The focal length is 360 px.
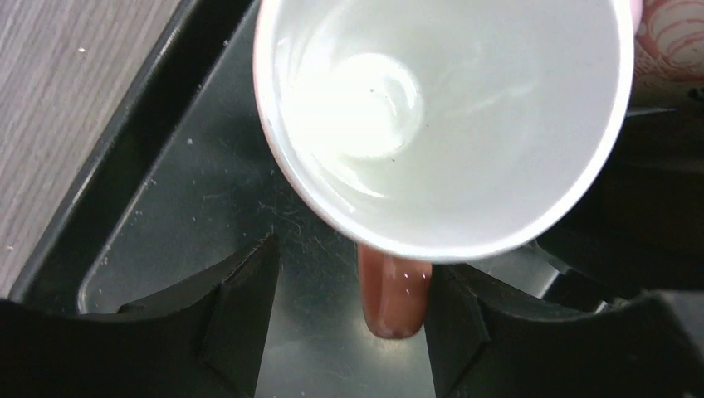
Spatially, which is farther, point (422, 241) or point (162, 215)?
point (162, 215)

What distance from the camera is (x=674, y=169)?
10.4 cm

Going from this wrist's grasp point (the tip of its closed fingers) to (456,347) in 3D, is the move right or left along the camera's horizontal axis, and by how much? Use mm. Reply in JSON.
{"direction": "right", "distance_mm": 30}

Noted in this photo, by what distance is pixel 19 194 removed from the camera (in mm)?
160

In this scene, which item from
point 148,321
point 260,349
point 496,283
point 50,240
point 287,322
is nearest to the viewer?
point 148,321

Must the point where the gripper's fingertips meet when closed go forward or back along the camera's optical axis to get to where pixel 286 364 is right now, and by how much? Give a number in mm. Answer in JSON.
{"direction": "forward", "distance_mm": 41}

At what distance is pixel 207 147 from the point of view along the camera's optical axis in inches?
6.56

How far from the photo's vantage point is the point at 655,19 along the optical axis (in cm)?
11.1

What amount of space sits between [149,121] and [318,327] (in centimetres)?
12.7

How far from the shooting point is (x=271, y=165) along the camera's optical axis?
172 mm

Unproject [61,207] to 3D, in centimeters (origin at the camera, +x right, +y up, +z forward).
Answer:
(-12.0, -0.3, 14.7)

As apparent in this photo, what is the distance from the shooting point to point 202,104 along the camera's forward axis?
163 mm

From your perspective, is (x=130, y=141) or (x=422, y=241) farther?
(x=130, y=141)

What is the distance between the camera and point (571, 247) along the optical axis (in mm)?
141

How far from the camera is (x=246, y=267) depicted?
4.20 inches

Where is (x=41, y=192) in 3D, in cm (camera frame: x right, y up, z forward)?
(-14.1, 0.4, 16.2)

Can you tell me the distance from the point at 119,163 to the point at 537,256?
21.3 cm

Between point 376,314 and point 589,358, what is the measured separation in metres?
0.062

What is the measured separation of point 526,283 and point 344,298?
10.4 cm

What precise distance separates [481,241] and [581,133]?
34mm

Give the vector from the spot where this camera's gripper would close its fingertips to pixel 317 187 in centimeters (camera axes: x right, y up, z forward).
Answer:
(-0.4, 2.0, -8.0)

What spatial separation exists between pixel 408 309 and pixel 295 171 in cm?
5.5

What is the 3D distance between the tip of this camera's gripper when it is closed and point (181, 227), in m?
0.082

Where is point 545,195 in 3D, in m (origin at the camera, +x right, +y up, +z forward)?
(0.043, 0.001, 0.079)

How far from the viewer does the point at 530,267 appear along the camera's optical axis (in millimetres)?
200

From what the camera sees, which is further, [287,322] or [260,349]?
[287,322]

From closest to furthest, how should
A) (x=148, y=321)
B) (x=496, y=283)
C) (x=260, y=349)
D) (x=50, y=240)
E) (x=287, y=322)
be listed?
1. (x=148, y=321)
2. (x=496, y=283)
3. (x=260, y=349)
4. (x=50, y=240)
5. (x=287, y=322)
